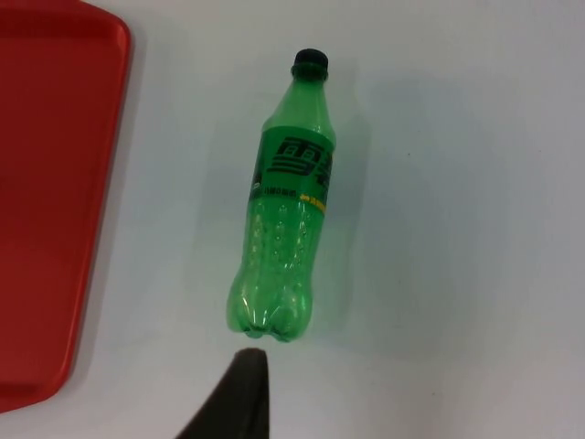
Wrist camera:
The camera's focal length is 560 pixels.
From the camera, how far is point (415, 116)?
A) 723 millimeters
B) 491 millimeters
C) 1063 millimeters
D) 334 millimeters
B)
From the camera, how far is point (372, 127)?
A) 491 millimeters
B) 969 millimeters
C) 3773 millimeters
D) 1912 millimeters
A)
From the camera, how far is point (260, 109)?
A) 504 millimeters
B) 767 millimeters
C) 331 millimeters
A)
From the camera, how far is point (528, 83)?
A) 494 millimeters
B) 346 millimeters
A)
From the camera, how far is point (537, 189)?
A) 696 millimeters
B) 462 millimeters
B)
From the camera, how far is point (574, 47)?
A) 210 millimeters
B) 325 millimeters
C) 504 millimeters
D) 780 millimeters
C)
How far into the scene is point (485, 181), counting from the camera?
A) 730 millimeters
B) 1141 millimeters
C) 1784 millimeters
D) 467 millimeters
D)
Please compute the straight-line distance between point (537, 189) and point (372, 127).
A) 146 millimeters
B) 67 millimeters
A)
